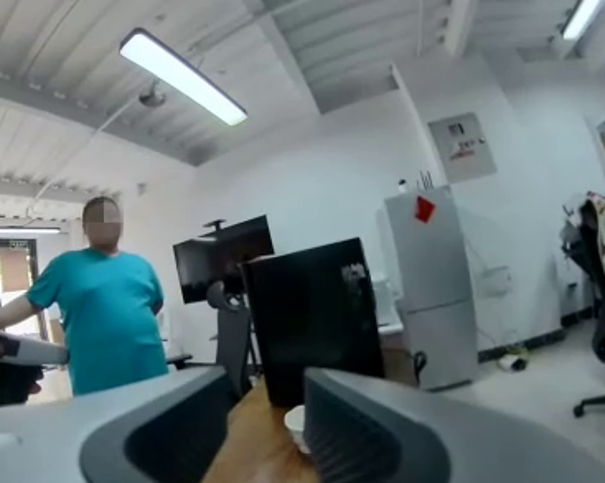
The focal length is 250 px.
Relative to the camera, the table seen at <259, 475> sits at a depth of 1.3 ft.
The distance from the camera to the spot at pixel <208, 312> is 9.0 ft.
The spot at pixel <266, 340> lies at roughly 2.3 ft from the camera.
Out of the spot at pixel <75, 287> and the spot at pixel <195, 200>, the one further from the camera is the spot at pixel <195, 200>.
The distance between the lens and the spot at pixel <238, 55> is 5.5 ft.
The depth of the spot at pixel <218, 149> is 9.3 ft.
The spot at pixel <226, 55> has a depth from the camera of 5.4 ft.
